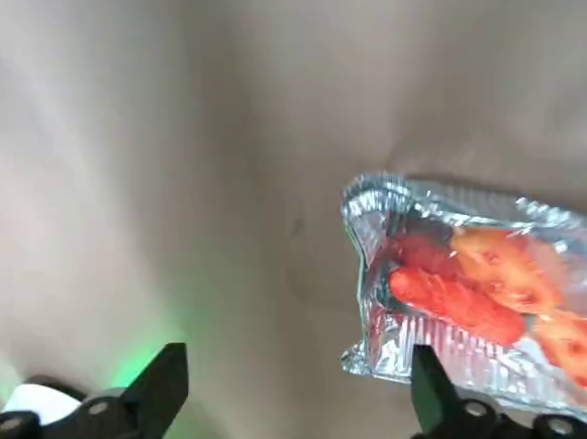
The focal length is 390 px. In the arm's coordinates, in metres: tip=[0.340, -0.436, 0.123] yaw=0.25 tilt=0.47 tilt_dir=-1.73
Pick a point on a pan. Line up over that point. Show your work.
Pan: at (483, 280)
Spot straight below the gripper: (351, 200)
Gap right in the picture ≈ 0.088 m
Gap up in the picture ≈ -0.034 m
Picture right, in the arm's axes = (cos(yaw), sin(yaw)) = (cos(0.25), sin(0.25)) = (0.969, 0.247)
Picture up, in the arm's axes = (-sin(yaw), cos(yaw)) = (-0.247, 0.969)
Move = gap right * picture right + gap up * picture up = 0.088 * (0.969, 0.247) + (-0.034) * (-0.247, 0.969) = (0.094, -0.011) m
New position = tip + move = (0.340, -0.436) + (0.094, -0.011) = (0.434, -0.447) m
Length of the move = sqrt(0.094^2 + (-0.011)^2) = 0.095 m
Lined up before the move (within 0.02 m)? 0.095 >= 0.02, so no
